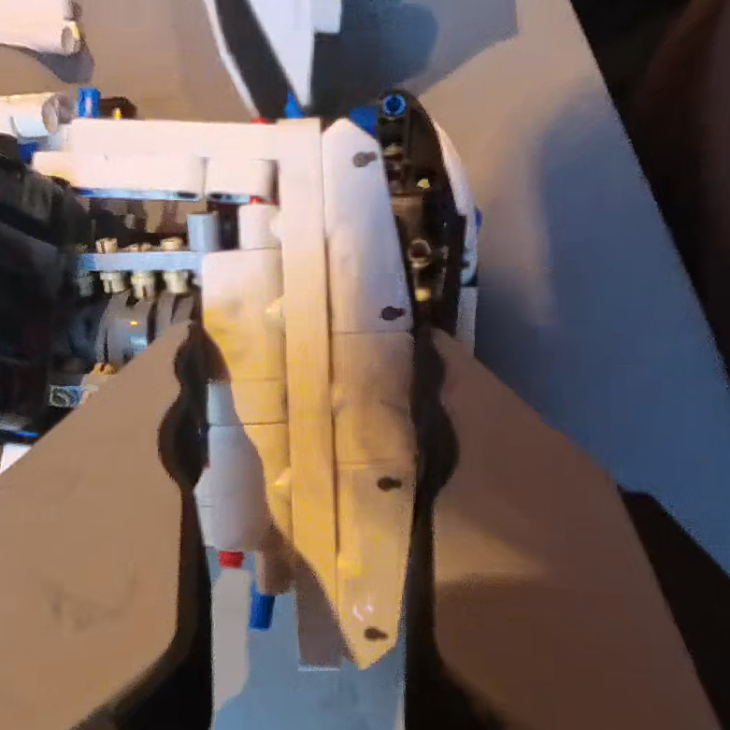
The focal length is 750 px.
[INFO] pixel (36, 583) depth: 7.7 cm
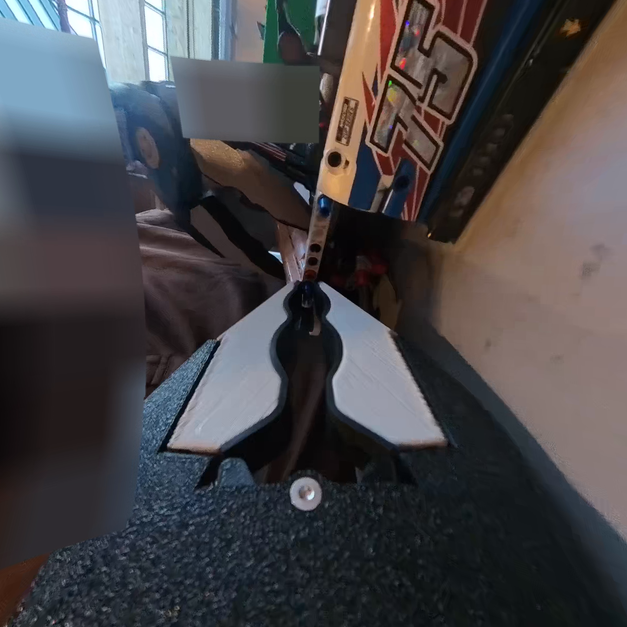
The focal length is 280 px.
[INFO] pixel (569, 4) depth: 6.1 cm
